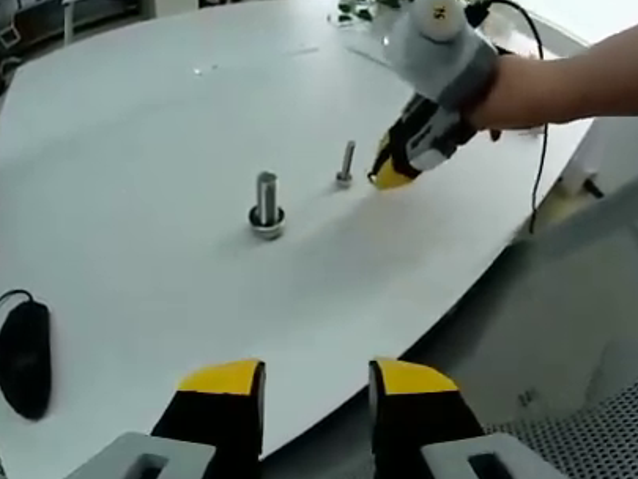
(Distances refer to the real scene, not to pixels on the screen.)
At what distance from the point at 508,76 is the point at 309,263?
24.0cm

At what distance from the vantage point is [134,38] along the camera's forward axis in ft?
2.325

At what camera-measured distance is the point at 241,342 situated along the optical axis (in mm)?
260

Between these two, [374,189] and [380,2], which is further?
[380,2]

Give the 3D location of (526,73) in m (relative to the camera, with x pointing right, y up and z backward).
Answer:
(0.158, 0.121, -0.191)

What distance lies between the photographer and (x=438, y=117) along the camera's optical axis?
247mm

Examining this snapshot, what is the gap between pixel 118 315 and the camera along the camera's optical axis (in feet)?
0.835

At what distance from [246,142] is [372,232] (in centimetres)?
21.0

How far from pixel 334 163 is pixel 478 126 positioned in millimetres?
212

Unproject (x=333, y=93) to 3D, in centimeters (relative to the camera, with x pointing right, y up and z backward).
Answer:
(2.6, 25.2, -53.9)

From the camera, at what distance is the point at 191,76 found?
54.7cm

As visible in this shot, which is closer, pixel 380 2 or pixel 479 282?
pixel 479 282

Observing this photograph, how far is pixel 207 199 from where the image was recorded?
1.159 feet

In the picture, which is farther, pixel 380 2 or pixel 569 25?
pixel 569 25

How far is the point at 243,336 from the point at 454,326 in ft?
0.662

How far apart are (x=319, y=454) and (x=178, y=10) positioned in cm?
323.1

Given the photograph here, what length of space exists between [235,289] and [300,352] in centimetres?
8.1

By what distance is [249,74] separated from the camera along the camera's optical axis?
0.563 meters

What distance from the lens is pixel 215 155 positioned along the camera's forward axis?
40.1cm

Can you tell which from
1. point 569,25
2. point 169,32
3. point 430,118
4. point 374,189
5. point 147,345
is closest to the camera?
point 147,345

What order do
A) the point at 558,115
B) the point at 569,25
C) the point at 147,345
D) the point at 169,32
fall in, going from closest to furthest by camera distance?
the point at 558,115 < the point at 147,345 < the point at 169,32 < the point at 569,25

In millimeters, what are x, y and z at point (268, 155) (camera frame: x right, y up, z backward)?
(-64, 107, -411)

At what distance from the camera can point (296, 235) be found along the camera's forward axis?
1.101 feet
